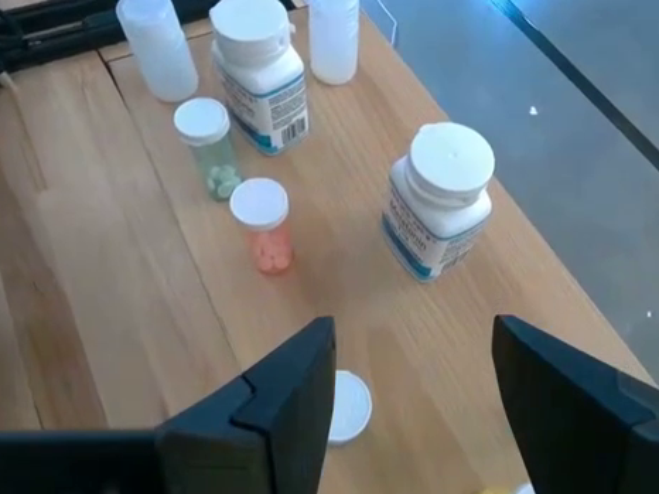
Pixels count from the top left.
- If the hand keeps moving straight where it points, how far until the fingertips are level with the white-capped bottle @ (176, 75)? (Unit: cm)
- About 22.1 cm.
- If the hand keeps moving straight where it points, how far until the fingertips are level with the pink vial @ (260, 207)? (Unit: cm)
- About 11.1 cm.
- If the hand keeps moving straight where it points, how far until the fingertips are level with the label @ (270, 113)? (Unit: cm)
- About 18.3 cm.
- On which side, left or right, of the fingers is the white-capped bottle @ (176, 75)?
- Left.
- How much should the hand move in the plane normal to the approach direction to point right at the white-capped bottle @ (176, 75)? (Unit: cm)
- Left: 14.2 cm and up: 6.1 cm.
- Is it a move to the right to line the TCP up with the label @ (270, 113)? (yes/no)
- No.
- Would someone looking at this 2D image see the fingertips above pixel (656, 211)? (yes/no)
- No.
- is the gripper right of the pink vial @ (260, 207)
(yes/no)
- Yes.
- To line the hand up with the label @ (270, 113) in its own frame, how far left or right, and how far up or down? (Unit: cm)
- Left: 7.3 cm and up: 3.9 cm.
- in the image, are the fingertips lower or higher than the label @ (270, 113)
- Lower.
